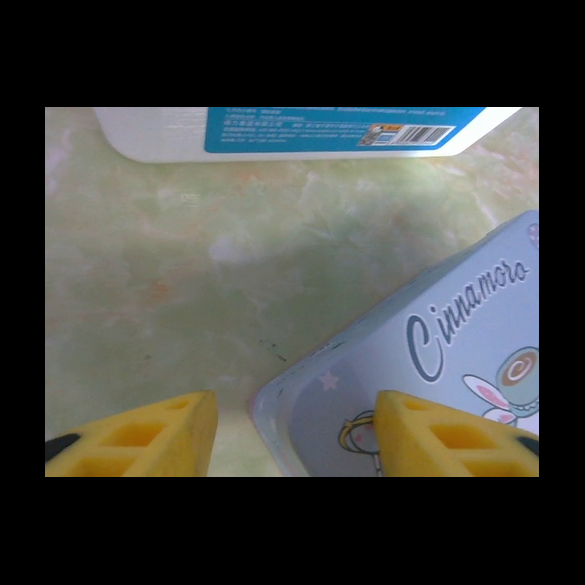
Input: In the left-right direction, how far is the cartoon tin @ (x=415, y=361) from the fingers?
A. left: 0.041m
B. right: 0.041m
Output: B
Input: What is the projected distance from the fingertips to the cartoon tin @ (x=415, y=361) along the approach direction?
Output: 0.011m
